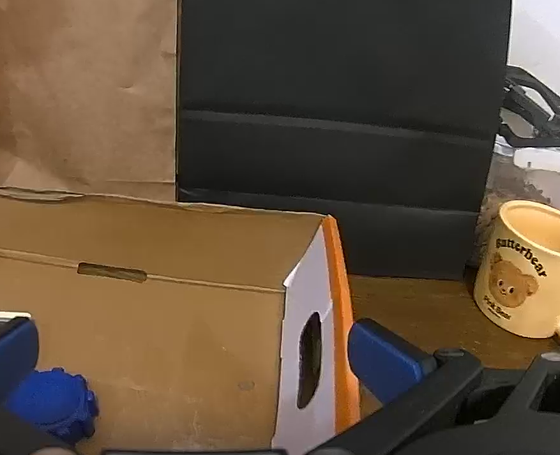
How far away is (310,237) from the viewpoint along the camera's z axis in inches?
13.48

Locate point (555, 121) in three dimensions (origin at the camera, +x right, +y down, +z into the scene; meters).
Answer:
(0.241, -0.085, 0.351)

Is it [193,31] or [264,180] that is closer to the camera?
[193,31]

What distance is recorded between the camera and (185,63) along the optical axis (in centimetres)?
32.9

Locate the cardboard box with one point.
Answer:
(130, 221)

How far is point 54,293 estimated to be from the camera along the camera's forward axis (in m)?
0.330

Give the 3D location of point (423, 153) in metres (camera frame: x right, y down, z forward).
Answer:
(0.114, -0.056, 0.358)

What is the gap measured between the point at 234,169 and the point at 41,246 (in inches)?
6.74

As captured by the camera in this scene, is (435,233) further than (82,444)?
Yes

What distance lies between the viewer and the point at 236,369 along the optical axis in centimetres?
29.0

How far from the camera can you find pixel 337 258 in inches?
11.10

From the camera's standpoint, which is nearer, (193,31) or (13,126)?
(193,31)

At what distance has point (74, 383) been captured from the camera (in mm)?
235

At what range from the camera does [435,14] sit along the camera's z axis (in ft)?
1.020

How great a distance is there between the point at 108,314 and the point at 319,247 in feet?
0.510

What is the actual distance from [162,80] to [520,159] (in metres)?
0.307

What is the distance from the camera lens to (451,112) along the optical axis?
1.122 feet

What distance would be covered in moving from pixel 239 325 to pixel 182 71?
7.41 inches
